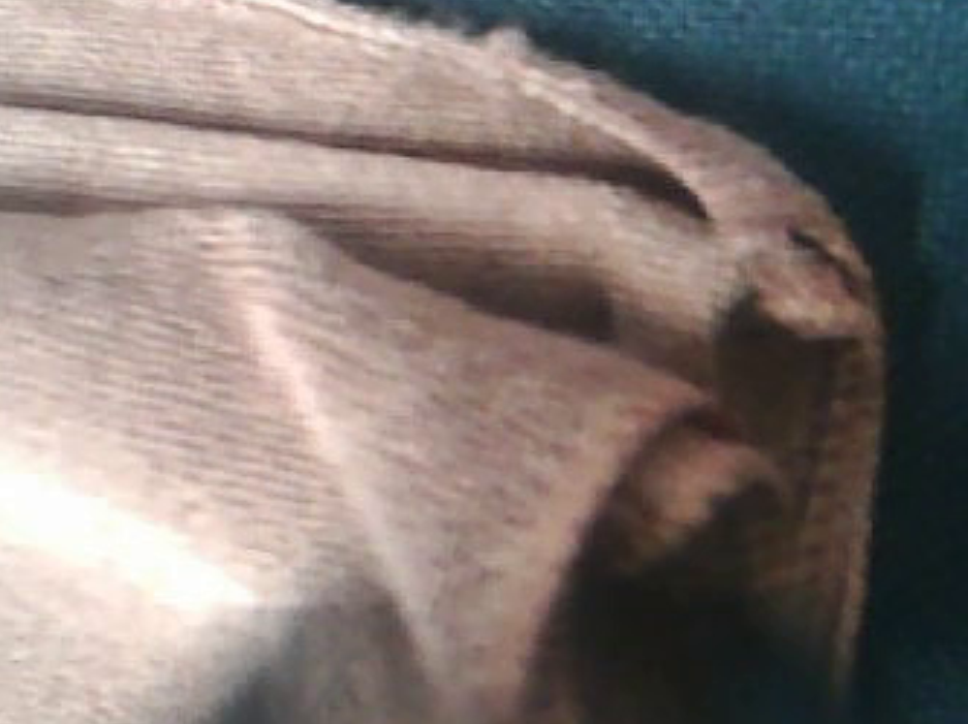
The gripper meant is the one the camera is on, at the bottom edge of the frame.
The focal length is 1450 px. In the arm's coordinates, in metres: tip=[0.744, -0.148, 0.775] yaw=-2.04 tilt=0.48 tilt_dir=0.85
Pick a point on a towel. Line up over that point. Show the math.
Towel: at (10, 382)
Spot straight below the gripper: (617, 592)
Offset right in the image ≈ -0.047 m
Offset up in the image ≈ 0.023 m
Image right, in the arm's axes = (cos(yaw), sin(yaw)) = (cos(-2.04), sin(-2.04)) = (-0.452, -0.892)
Image up, in the arm's axes = (-sin(yaw), cos(yaw)) = (0.892, -0.452)
Move = offset right · image right + offset up · image up = -0.047 · (-0.452, -0.892) + 0.023 · (0.892, -0.452) = (0.042, 0.032) m
Target = tip + move = (0.744, -0.148) + (0.042, 0.032) = (0.786, -0.116) m
Length of the move = √(0.042² + 0.032²) = 0.053 m
Lined up before the move (within 0.02 m)? 0.053 ≥ 0.02, so no
